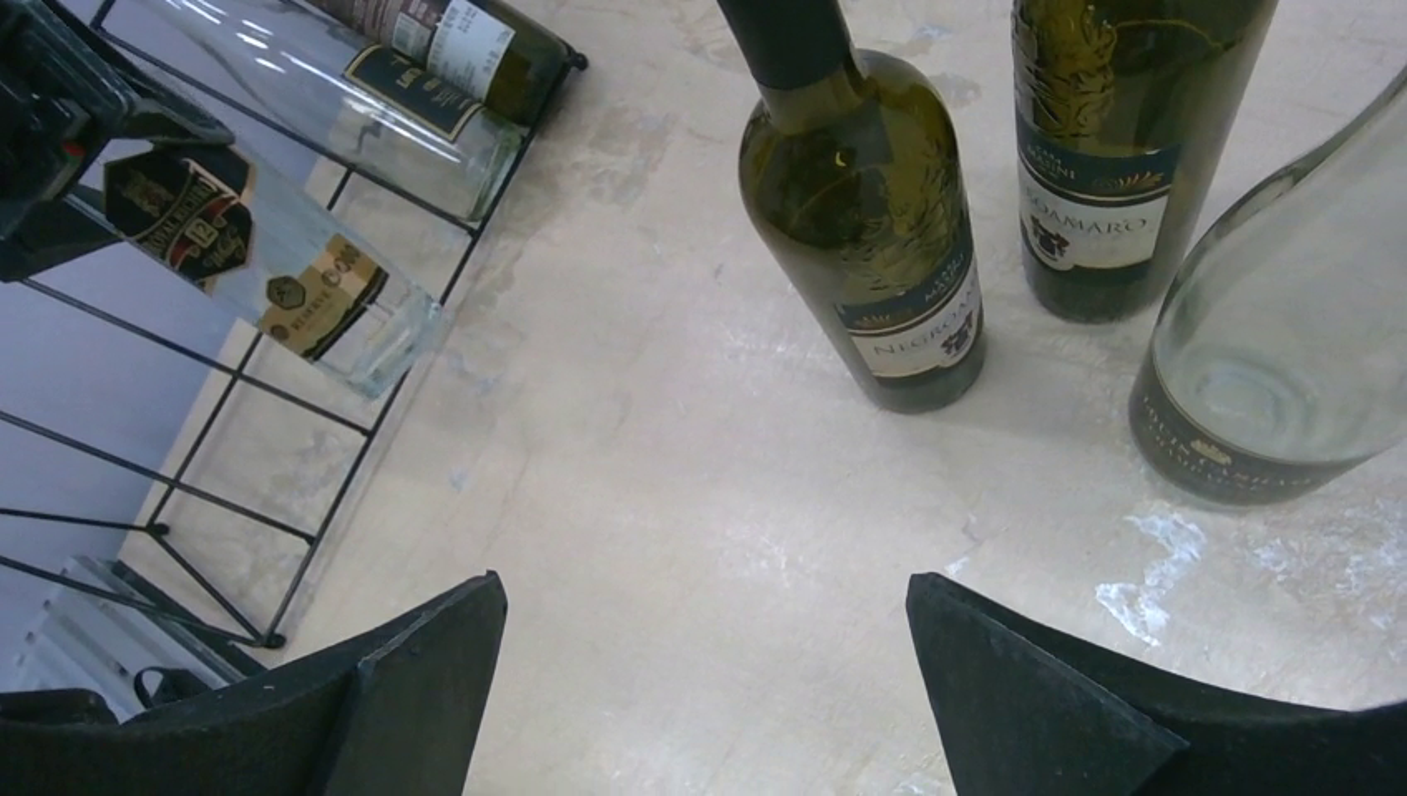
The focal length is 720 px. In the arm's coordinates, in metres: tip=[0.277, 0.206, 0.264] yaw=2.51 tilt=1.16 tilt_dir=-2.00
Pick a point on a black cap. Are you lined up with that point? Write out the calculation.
Black cap: at (808, 45)
Going straight down, the gripper lands at: (908, 647)
Offset right in the picture ≈ 0.029 m, after correcting for the viewing angle (in raw pixels, the point is left of the landing spot)
Offset up in the picture ≈ 0.133 m
Picture right, in the arm's axes = (cos(yaw), sin(yaw)) = (cos(2.51), sin(2.51)) = (-0.807, 0.590)
Picture up, in the arm's axes = (-sin(yaw), cos(yaw)) = (-0.590, -0.807)
Move = offset right * picture right + offset up * picture up = 0.029 * (-0.807, 0.590) + 0.133 * (-0.590, -0.807) = (-0.102, -0.090) m
Goal = tip + move = (0.277, 0.206) + (-0.102, -0.090) = (0.175, 0.116) m
Distance to move = sqrt((-0.102)^2 + (-0.090)^2) = 0.136 m
Lined up (within 0.02 m)? 0.136 >= 0.02, so no
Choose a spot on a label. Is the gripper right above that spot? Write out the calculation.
Label: at (319, 299)
Going straight down, the gripper lands at: (908, 647)
Offset right in the picture ≈ -0.273 m
Offset up in the picture ≈ 0.180 m
Picture right, in the arm's axes = (cos(yaw), sin(yaw)) = (cos(2.51), sin(2.51)) = (-0.807, 0.590)
Picture up, in the arm's axes = (-sin(yaw), cos(yaw)) = (-0.590, -0.807)
Move = offset right * picture right + offset up * picture up = -0.273 * (-0.807, 0.590) + 0.180 * (-0.590, -0.807) = (0.114, -0.306) m
Goal = tip + move = (0.277, 0.206) + (0.114, -0.306) = (0.391, -0.100) m
Distance to move = sqrt(0.114^2 + (-0.306)^2) = 0.327 m
Lined up (within 0.02 m)? 0.327 >= 0.02, so no
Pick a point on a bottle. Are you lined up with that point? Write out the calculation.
Bottle: at (847, 161)
Going straight down, the gripper lands at: (908, 647)
Offset right in the picture ≈ 0.029 m, after correcting for the viewing angle (in raw pixels, the point is left of the landing spot)
Offset up in the picture ≈ 0.126 m
Picture right, in the arm's axes = (cos(yaw), sin(yaw)) = (cos(2.51), sin(2.51)) = (-0.807, 0.590)
Picture up, in the arm's axes = (-sin(yaw), cos(yaw)) = (-0.590, -0.807)
Move = offset right * picture right + offset up * picture up = 0.029 * (-0.807, 0.590) + 0.126 * (-0.590, -0.807) = (-0.098, -0.085) m
Goal = tip + move = (0.277, 0.206) + (-0.098, -0.085) = (0.179, 0.121) m
Distance to move = sqrt((-0.098)^2 + (-0.085)^2) = 0.130 m
Lined up (within 0.02 m)? 0.130 >= 0.02, so no
